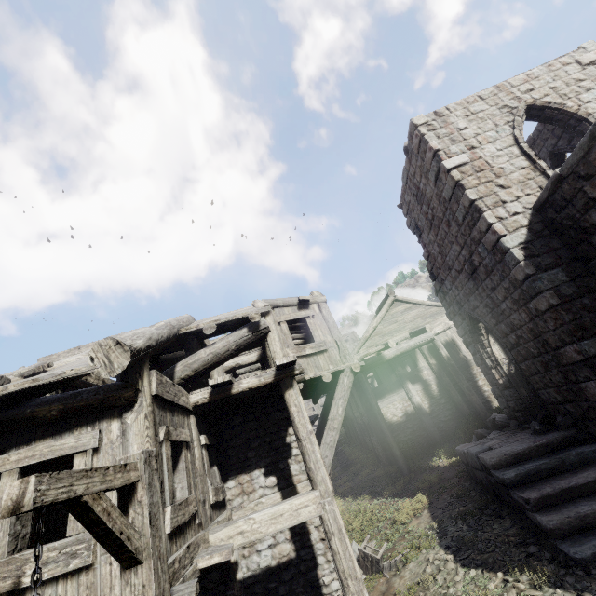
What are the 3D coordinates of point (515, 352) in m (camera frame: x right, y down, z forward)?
(6.57, 1.65, 9.00)

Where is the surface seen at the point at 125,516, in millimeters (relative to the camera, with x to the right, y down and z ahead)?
(-1630, 2061, 2812)

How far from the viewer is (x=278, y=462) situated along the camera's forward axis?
27.2ft

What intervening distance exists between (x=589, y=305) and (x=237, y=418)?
361 inches

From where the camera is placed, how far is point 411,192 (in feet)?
38.8

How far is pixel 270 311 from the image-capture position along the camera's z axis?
8.03 metres

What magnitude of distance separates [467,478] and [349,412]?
13180 mm

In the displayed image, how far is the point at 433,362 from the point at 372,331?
382cm

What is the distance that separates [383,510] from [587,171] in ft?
39.9

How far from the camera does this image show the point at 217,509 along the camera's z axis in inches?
270

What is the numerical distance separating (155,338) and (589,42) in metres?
15.1

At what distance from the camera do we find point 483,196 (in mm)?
8148

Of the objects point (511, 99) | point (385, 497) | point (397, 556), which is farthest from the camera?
point (385, 497)

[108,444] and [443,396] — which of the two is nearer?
[108,444]

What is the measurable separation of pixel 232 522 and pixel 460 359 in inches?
633

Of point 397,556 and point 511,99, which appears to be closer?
point 397,556

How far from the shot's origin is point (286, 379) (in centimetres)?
719

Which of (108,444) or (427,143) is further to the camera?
(427,143)

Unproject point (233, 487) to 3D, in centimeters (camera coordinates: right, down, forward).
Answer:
(-173, 507, 796)

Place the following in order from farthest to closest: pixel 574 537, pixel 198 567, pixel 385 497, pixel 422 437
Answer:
1. pixel 422 437
2. pixel 385 497
3. pixel 574 537
4. pixel 198 567

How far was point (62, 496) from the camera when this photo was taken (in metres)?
2.05

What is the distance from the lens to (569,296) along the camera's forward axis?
6.76 metres

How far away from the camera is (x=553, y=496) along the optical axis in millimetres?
6316
